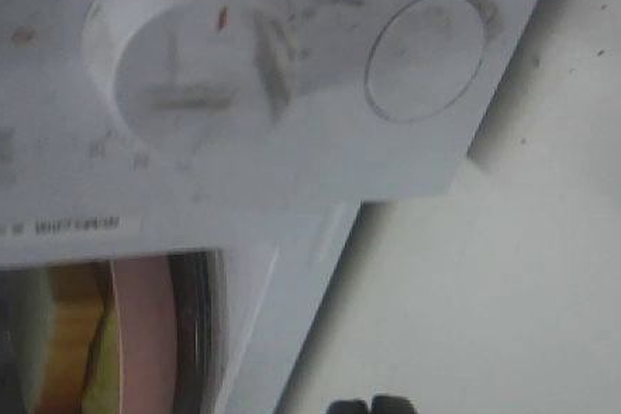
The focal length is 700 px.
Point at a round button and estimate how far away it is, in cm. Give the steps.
Pixel: (428, 49)
Edges: (375, 109), (475, 8)
Span in the image = sqrt((475 - 375)**2 + (109 - 8)**2) = 142 px
Real span ~ 3.4 cm
Depth = focal length * real span / span in the image = 700 * 3.4 / 142 = 16.8 cm
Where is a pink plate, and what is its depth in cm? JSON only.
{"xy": [149, 317], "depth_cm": 29.5}
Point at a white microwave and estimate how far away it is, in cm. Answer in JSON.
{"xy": [203, 111], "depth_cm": 13.3}
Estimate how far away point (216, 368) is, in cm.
30.2
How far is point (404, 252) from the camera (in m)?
0.27
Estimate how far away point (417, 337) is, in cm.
26.7
